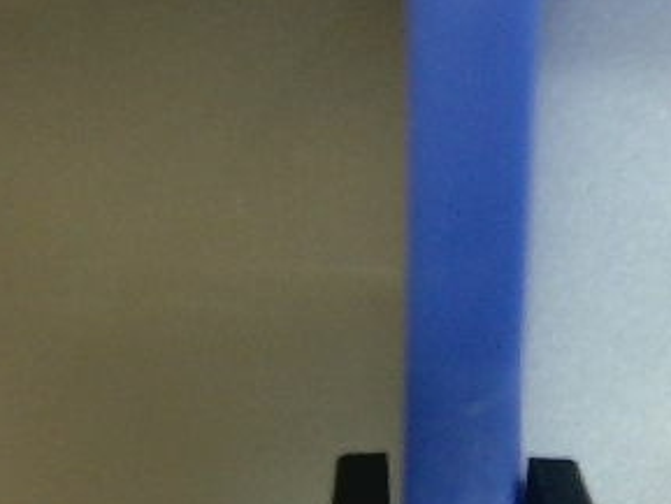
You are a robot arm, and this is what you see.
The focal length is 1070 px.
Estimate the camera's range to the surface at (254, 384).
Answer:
264mm
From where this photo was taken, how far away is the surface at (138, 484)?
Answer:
279mm
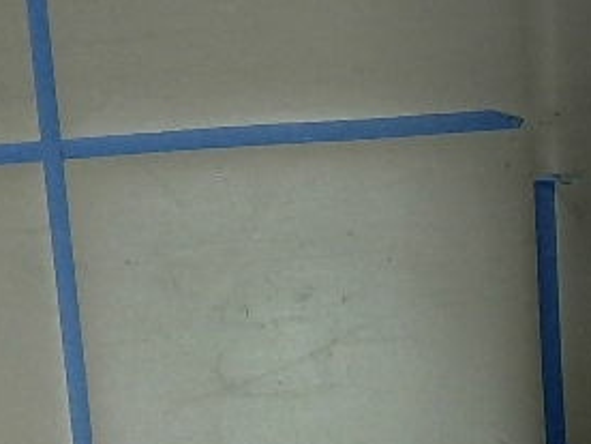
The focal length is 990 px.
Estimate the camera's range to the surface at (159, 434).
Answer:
512mm
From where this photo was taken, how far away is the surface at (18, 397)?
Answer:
523mm
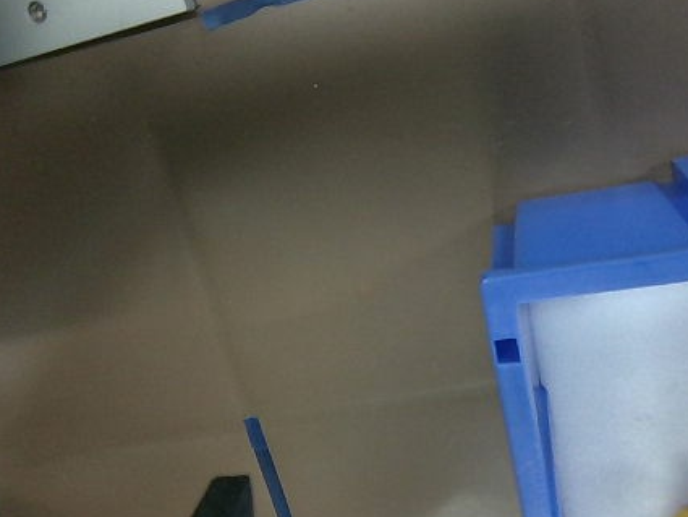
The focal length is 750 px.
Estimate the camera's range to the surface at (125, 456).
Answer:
495mm
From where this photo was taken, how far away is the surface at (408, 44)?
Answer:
375mm
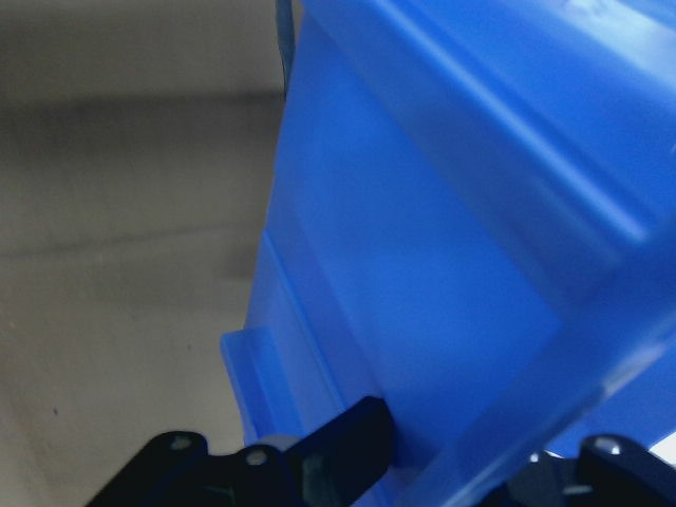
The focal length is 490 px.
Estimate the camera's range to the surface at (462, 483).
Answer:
105mm
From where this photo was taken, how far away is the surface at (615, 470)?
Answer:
99mm
